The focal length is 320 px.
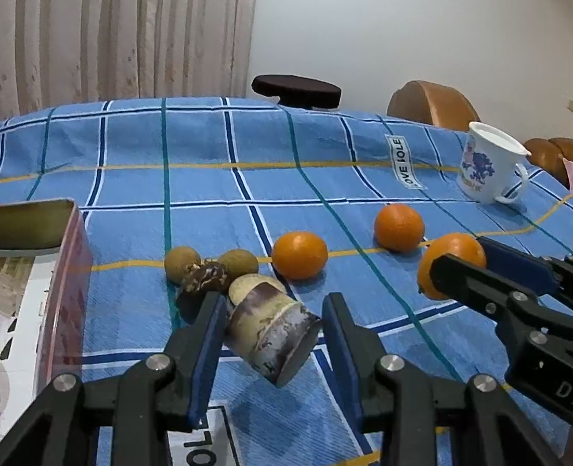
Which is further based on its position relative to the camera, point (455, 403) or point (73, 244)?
point (73, 244)

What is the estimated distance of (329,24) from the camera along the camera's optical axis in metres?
2.100

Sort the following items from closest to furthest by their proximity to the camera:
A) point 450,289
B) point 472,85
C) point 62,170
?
point 450,289 → point 62,170 → point 472,85

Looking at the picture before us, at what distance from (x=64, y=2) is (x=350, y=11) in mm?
2062

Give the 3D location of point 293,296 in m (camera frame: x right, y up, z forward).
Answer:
(0.005, -0.043, 0.213)

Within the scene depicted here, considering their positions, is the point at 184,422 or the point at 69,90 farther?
the point at 69,90

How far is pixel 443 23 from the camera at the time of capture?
1.897 meters

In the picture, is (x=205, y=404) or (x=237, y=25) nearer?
(x=205, y=404)

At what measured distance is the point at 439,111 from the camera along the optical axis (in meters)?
1.214

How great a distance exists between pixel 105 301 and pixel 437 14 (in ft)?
9.058

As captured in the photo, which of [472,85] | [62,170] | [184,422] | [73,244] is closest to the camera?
[184,422]

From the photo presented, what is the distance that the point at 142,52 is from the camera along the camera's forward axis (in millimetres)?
1166

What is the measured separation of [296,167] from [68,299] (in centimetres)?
29.4

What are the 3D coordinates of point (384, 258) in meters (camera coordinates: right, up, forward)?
(0.083, -0.022, 0.263)

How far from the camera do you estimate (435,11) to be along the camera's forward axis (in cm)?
185.3

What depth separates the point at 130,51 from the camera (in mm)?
1067

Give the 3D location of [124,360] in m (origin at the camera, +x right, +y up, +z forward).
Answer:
(-0.088, -0.071, 0.150)

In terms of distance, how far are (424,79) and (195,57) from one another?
1.762 meters

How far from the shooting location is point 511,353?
0.083 meters

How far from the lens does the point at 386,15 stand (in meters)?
1.980

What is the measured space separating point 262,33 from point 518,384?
8.785ft

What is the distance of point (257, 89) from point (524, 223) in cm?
189.4

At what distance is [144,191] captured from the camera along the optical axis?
29.3cm
